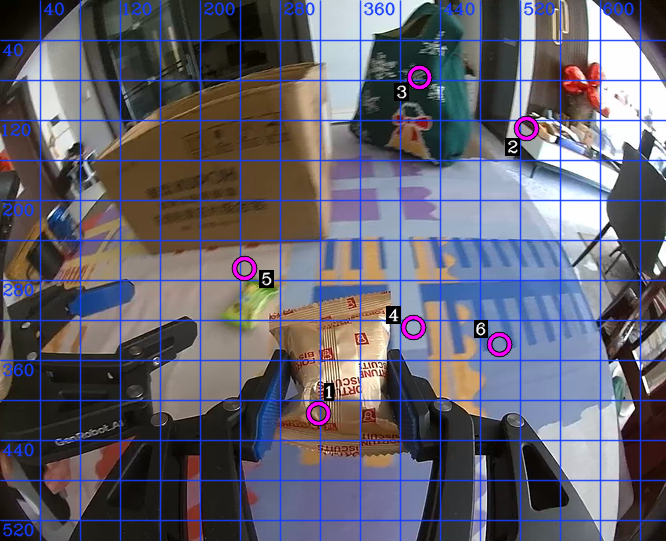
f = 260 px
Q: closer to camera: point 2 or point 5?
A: The nearer one is point 5.
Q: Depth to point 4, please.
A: 18.4 cm.
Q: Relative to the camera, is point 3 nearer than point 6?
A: no
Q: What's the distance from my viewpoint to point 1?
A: About 8.9 cm from the camera.
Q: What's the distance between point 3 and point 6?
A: Roughly 30.8 cm.
